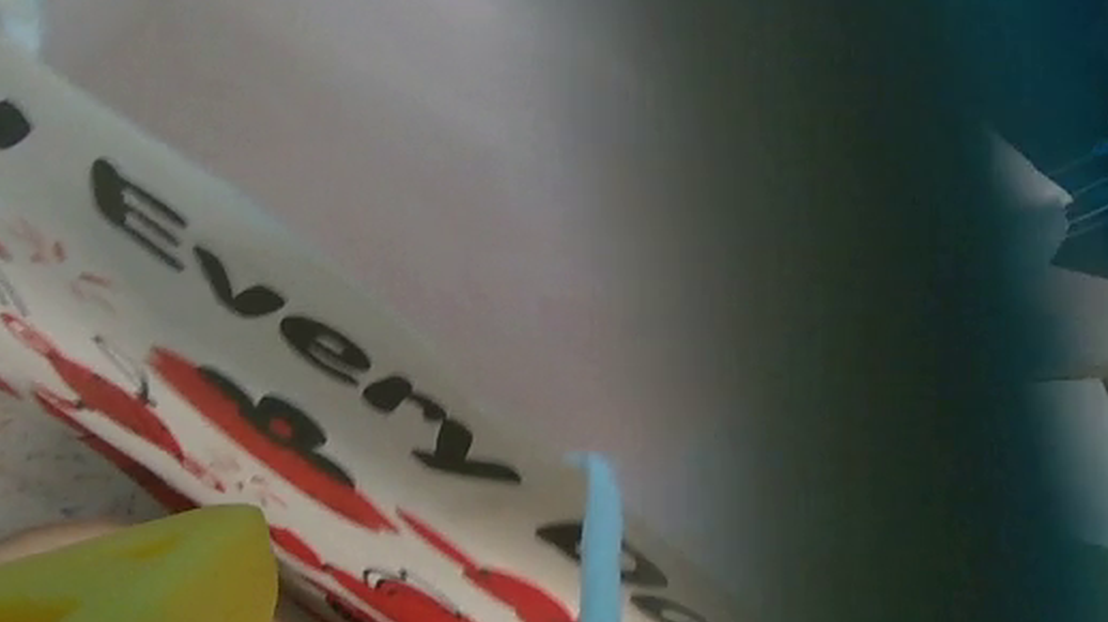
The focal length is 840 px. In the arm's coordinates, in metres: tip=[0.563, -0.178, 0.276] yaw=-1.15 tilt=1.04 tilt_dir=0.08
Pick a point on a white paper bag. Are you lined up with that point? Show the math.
White paper bag: pixel (300, 184)
Spot straight below the gripper: (588, 550)
Offset right in the picture: about -0.006 m
Offset up in the picture: about 0.172 m
Picture right, in the arm's axes = (cos(yaw), sin(yaw)) = (cos(-1.15), sin(-1.15)) = (0.408, -0.913)
Picture up, in the arm's axes = (-sin(yaw), cos(yaw)) = (0.913, 0.408)
Move = offset right * picture right + offset up * picture up = -0.006 * (0.408, -0.913) + 0.172 * (0.913, 0.408) = (0.155, 0.076) m
Target = tip + move = (0.563, -0.178) + (0.155, 0.076) = (0.718, -0.102) m
Length of the move = sqrt(0.155^2 + 0.076^2) = 0.173 m
Lined up (within 0.02 m)? 0.173 >= 0.02, so no
